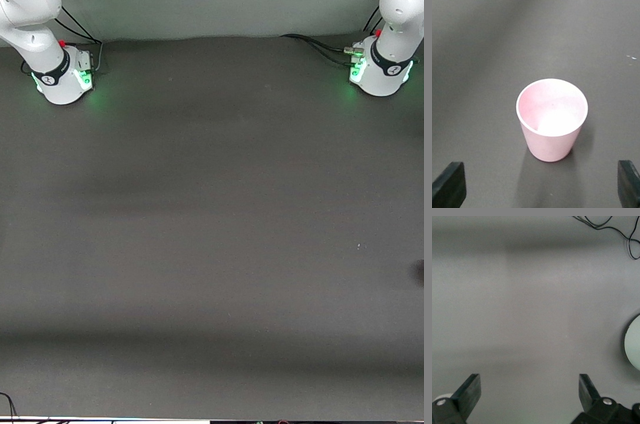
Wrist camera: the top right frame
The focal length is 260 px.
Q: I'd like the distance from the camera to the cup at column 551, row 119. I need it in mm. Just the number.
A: 340
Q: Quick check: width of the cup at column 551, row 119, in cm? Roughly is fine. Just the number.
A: 7
